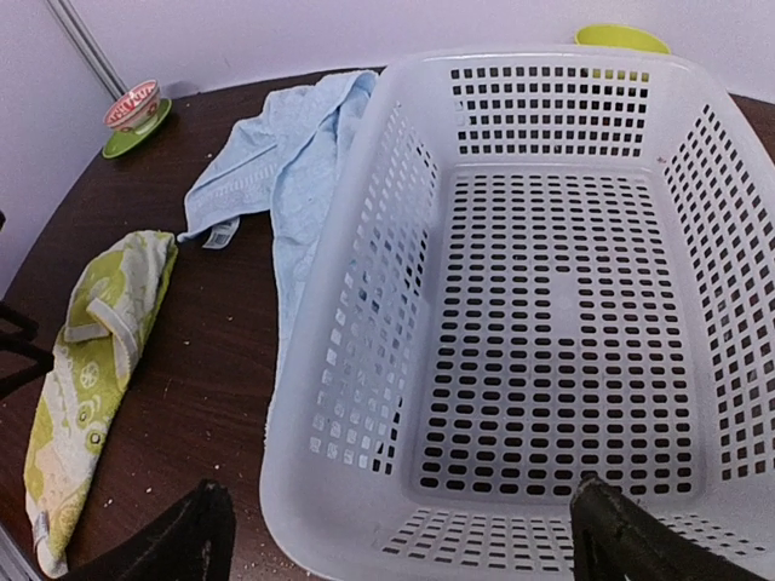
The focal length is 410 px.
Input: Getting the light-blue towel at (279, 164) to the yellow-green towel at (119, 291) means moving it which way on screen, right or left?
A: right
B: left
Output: B
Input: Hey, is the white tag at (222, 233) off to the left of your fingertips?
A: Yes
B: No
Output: A
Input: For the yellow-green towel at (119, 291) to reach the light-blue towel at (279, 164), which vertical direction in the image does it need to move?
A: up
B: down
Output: A
